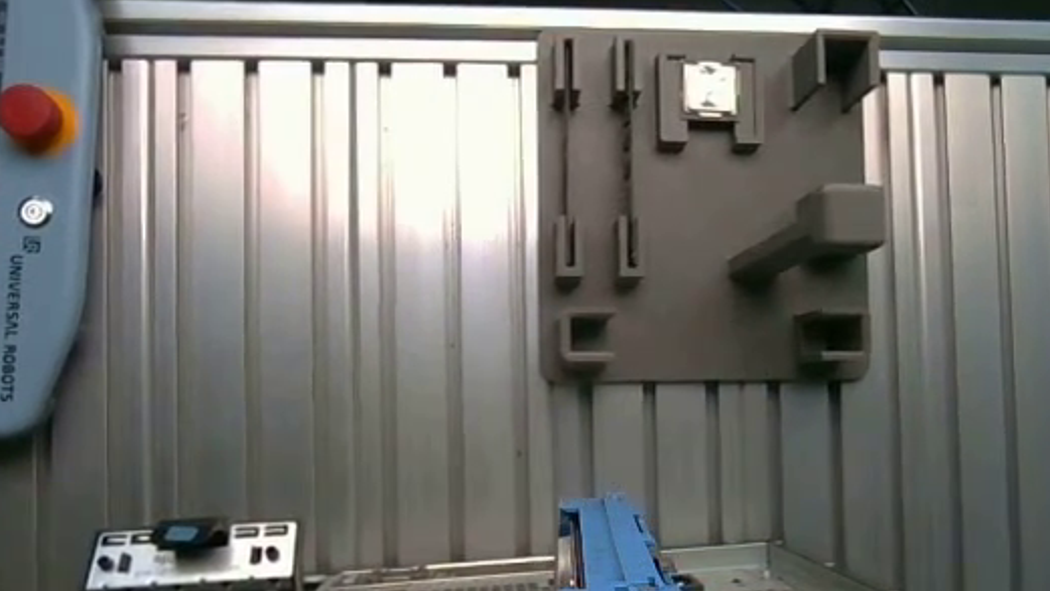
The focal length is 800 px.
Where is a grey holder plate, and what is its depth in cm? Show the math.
Location: (708, 222)
Edge pixels: (712, 35), (712, 380)
Apparent size = 380 - 35 = 345 px
Real size ~ 21.4 cm
Depth = focal length * real size / apparent size = 800 * 21.4 / 345 = 49.6 cm
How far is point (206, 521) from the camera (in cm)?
34.1
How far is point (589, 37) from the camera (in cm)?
48.5
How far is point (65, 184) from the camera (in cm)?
43.3
